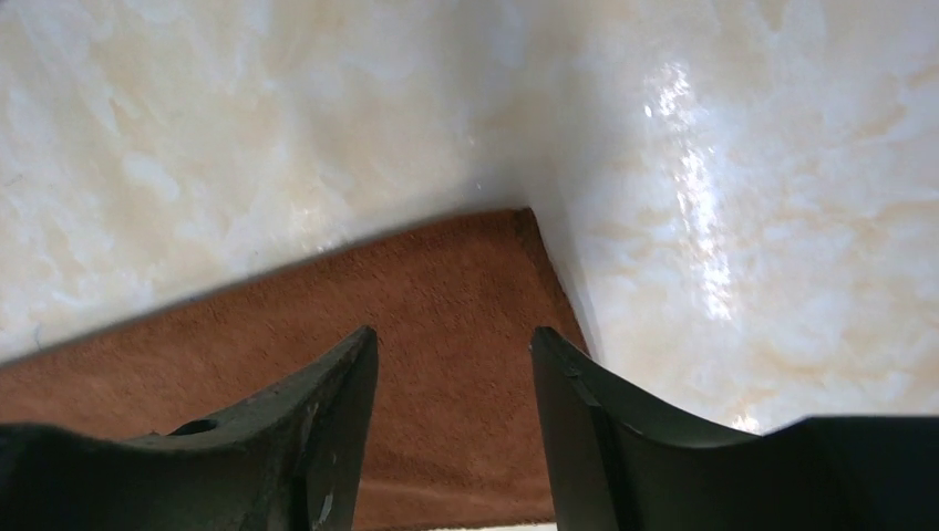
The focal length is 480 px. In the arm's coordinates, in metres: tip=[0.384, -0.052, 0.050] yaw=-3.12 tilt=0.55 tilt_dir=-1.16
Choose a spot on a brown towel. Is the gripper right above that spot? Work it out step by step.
Brown towel: at (451, 284)
Spot straight below the gripper: (480, 291)
Gap right in the image ~ -0.011 m
Gap up in the image ~ 0.001 m
Image right, in the arm's axes = (cos(yaw), sin(yaw)) = (cos(-3.12), sin(-3.12)) = (-1.000, -0.022)
Image up, in the arm's axes = (-sin(yaw), cos(yaw)) = (0.022, -1.000)
Move = gap right * image right + gap up * image up = -0.011 * (-1.000, -0.022) + 0.001 * (0.022, -1.000) = (0.011, -0.001) m
Goal = tip + move = (0.384, -0.052) + (0.011, -0.001) = (0.395, -0.053) m
Length of the move = sqrt(0.011**2 + (-0.001)**2) = 0.011 m
Lined up (within 0.02 m)? 0.011 < 0.02, so yes
